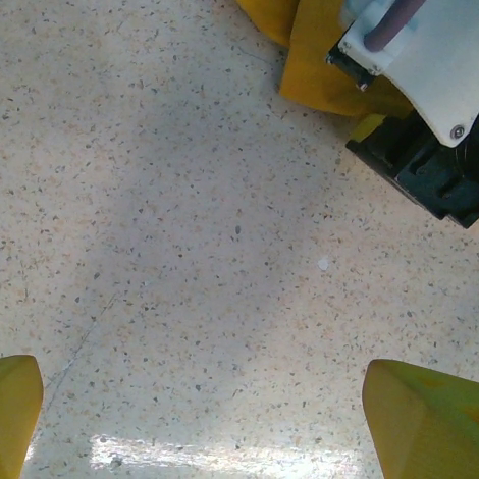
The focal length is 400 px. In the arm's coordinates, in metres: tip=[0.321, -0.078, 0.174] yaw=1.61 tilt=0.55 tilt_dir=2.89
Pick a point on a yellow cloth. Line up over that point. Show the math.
Yellow cloth: at (319, 61)
Spot straight below the gripper: (158, 301)
Error right in the picture ≈ 0.099 m
Error up in the picture ≈ 0.151 m
Picture right, in the arm's axes = (cos(yaw), sin(yaw)) = (cos(1.61), sin(1.61)) = (-0.039, 0.999)
Picture up, in the arm's axes = (-sin(yaw), cos(yaw)) = (-0.999, -0.039)
Move = error right × picture right + error up × picture up = 0.099 × (-0.039, 0.999) + 0.151 × (-0.999, -0.039) = (-0.155, 0.093) m
Target = tip + move = (0.321, -0.078) + (-0.155, 0.093) = (0.166, 0.015) m
Distance to move = √((-0.155)² + 0.093²) = 0.181 m
Already lined up (within 0.02 m)? 0.181 ≥ 0.02, so no
